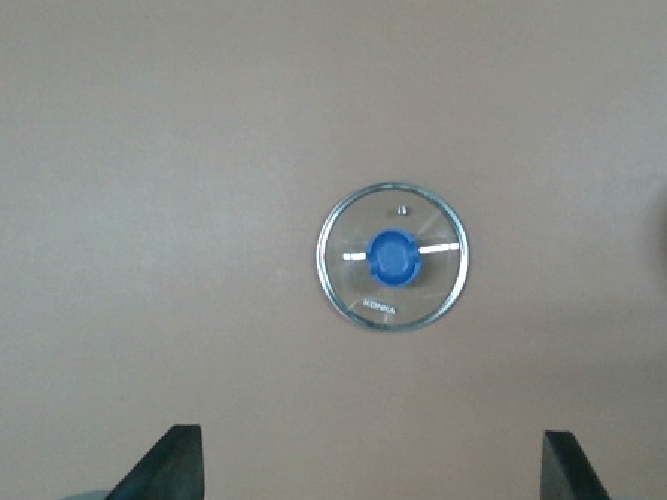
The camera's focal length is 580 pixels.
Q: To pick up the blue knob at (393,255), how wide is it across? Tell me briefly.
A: In reality, the blue knob at (393,255) is 57 millimetres wide.
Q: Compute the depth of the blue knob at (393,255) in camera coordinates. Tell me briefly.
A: From the lens, the blue knob at (393,255) is about 609 millimetres away.
